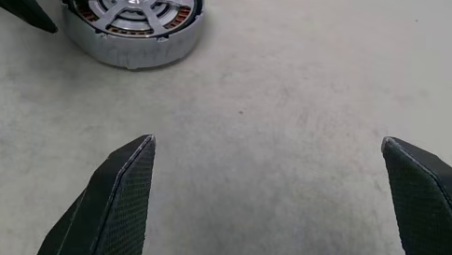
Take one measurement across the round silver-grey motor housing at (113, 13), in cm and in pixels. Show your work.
True span ≈ 8.4 cm
Opposite edges: (64, 13), (203, 13)
Span in pixels = 203 − 64 = 139 px
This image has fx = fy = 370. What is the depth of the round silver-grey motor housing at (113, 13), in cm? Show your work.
Distance from the camera = focal length × true span ÷ span in pixels = 370 × 8.4 ÷ 139 = 22.4 cm
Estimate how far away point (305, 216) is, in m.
0.178
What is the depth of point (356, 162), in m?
0.206
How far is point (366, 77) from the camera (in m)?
0.260
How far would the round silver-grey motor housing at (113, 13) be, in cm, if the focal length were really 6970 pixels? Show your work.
Distance from the camera = focal length × true span ÷ span in pixels = 6970 × 8.4 ÷ 139 = 421.2 cm
